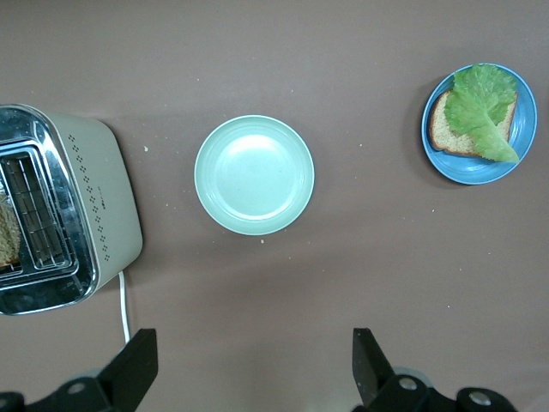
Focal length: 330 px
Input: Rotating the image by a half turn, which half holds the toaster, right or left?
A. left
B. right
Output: B. right
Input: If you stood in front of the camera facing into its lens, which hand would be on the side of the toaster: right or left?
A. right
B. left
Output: A. right
